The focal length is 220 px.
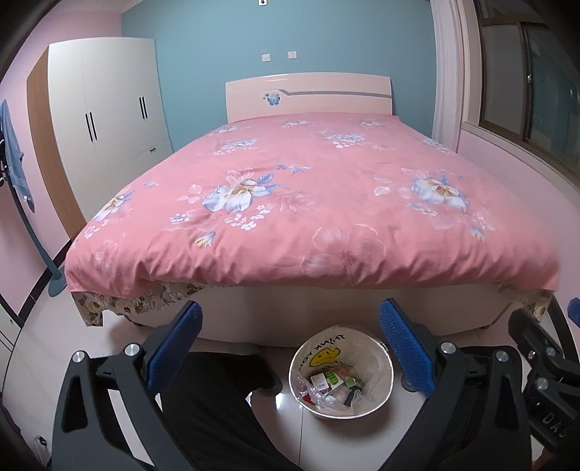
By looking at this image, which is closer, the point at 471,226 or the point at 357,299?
the point at 471,226

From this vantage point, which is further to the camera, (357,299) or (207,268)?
(357,299)

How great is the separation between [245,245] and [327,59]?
2.314 meters

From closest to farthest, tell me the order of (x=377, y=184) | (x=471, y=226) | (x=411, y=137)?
(x=471, y=226)
(x=377, y=184)
(x=411, y=137)

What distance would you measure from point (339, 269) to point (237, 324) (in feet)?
1.462

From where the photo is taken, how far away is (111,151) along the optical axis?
1.415 meters

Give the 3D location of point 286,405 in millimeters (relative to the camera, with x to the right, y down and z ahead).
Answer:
(-22, 552, 594)

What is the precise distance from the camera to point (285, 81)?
73.43 inches

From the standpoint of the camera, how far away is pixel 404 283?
387 mm

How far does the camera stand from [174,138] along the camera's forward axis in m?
2.327

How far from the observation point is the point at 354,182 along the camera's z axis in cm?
62.8

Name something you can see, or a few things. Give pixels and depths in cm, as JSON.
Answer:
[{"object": "trash bin", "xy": [377, 401], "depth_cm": 40.0}]

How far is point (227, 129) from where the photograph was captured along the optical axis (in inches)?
67.37

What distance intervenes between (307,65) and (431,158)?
178.6 cm

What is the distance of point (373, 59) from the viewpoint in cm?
160.8

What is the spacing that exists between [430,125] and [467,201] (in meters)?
2.104

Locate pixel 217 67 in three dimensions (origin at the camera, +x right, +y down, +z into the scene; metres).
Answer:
(-0.825, -1.896, 1.781)

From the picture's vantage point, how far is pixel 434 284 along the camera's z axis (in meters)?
0.385
